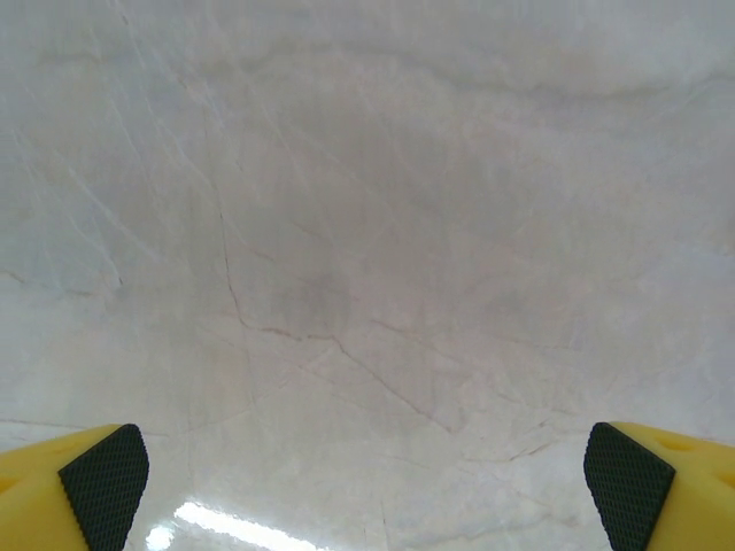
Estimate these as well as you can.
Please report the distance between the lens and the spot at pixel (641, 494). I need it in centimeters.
7.6 cm.
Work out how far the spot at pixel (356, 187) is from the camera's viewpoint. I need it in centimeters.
17.9 cm.
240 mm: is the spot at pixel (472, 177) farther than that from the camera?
Nope.
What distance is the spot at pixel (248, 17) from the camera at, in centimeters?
17.8 cm.
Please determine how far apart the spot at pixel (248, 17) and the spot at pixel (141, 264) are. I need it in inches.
4.2 in.
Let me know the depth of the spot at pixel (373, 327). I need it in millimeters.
177 mm.
